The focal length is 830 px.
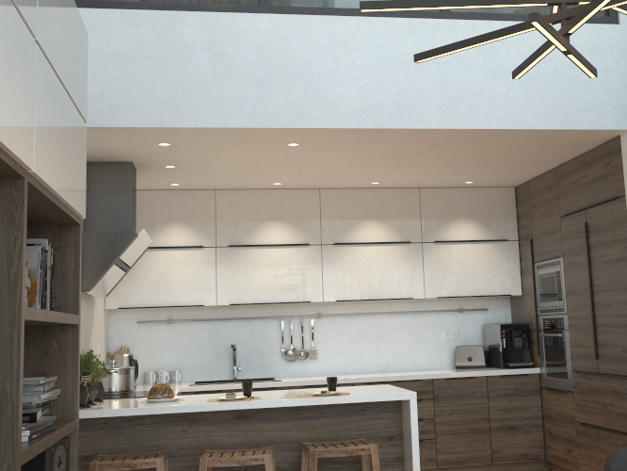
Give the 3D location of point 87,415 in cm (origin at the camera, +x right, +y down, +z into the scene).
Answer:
(-120, 96, 459)

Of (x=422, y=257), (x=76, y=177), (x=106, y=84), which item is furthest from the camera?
(x=422, y=257)

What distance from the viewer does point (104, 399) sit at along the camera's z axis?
5354mm

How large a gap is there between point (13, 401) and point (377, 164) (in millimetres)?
4043

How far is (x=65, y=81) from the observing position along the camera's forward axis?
2953 mm

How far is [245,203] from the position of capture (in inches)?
272

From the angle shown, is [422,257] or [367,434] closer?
[367,434]

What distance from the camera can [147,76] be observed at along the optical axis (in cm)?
484

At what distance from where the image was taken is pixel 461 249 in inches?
279

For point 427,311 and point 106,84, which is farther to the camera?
point 427,311

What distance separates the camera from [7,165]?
222 cm

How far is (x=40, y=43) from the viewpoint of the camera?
2.52 m

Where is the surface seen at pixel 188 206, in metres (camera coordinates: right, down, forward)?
(-1.01, -0.24, 6.86)

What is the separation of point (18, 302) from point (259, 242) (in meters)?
4.54

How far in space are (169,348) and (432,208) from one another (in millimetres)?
2480

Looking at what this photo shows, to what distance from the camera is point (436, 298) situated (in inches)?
276

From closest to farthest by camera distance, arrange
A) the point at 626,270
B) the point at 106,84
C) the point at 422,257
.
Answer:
the point at 106,84, the point at 626,270, the point at 422,257

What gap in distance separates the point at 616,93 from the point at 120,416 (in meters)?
3.58

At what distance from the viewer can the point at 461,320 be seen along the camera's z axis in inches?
289

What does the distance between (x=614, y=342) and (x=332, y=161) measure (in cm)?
228

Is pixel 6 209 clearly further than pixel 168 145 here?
No

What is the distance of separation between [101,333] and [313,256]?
1.75 meters

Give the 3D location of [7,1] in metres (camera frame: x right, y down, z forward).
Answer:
(-0.76, -0.59, 2.12)
